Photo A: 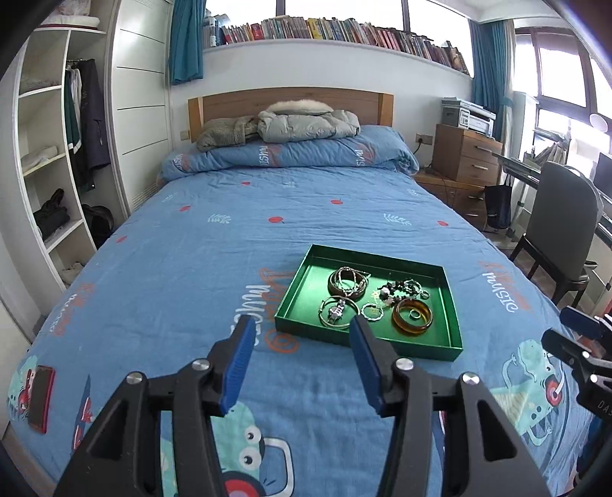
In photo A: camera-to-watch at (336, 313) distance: 14.6 in
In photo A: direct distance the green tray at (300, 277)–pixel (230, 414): 10.9 in
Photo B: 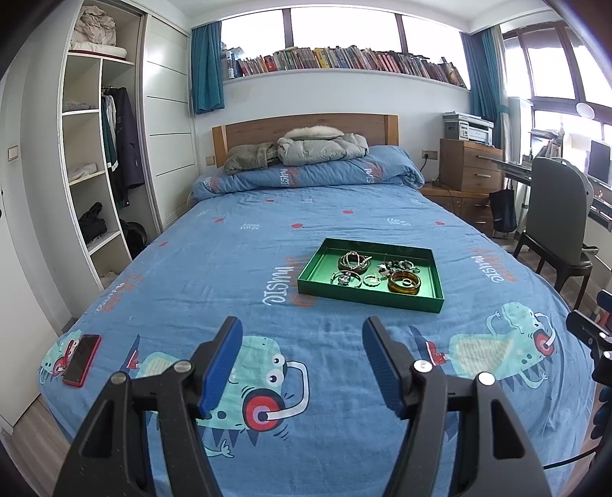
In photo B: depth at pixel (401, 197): 47.4 in
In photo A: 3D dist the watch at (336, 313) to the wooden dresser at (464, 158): 68.3 in
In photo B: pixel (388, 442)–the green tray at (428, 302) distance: 10.6 in
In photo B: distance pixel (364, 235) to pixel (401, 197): 25.0 in
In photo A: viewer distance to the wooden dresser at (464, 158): 53.0 in
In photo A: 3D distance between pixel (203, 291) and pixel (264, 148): 39.9 in
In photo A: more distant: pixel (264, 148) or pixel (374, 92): Pixel (374, 92)
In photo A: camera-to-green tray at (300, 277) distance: 17.7 in
